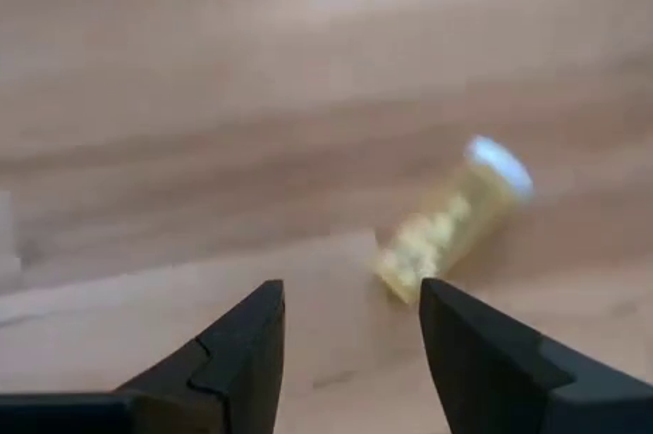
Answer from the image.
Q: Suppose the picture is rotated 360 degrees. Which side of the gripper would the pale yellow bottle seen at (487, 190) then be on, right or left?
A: Right
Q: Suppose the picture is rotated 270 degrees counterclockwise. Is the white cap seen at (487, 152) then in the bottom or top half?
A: Bottom
